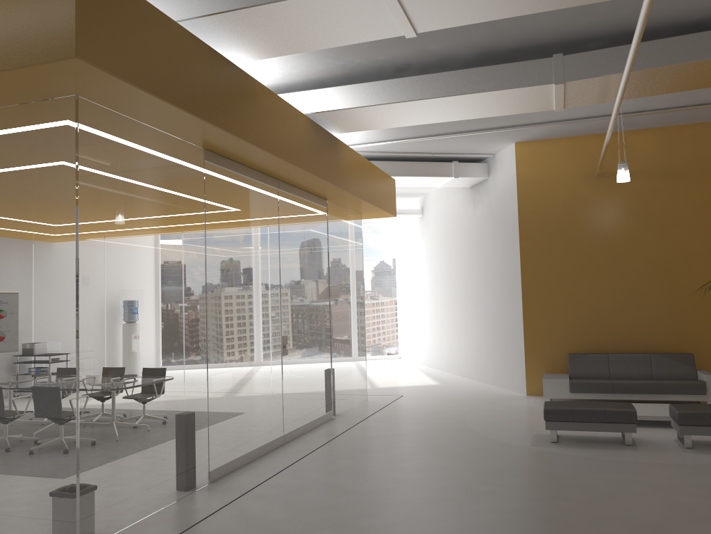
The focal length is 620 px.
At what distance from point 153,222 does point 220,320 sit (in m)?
1.40

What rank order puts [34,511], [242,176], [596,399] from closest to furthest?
[34,511] → [242,176] → [596,399]

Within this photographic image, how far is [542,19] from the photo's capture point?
6233mm

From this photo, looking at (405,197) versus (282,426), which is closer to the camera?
(282,426)

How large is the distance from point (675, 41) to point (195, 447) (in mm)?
6261

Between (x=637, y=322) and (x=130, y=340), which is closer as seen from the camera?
(x=130, y=340)

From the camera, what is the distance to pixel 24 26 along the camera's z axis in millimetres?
4009

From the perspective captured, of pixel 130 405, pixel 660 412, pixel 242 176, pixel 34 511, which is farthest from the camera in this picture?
pixel 660 412

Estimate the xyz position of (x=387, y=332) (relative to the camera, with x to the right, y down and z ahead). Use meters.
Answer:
(0.96, 1.99, 18.67)

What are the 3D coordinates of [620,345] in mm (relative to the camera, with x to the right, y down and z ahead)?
(4461, 1327, 10370)

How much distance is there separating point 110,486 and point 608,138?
7.04 m

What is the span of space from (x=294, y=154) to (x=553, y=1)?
319 centimetres

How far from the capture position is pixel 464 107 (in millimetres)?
7455

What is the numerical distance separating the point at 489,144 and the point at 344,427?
578 centimetres

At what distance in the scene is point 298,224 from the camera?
8351mm

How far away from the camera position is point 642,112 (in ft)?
30.9

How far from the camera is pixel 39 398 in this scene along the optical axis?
4.49 meters

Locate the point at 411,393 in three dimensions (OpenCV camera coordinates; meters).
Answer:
(1.04, 2.35, 11.43)

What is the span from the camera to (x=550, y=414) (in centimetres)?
720

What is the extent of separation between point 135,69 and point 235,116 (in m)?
1.43

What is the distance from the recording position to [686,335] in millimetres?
10068

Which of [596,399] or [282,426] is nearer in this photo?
[282,426]

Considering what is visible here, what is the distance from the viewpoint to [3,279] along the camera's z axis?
4.65 metres
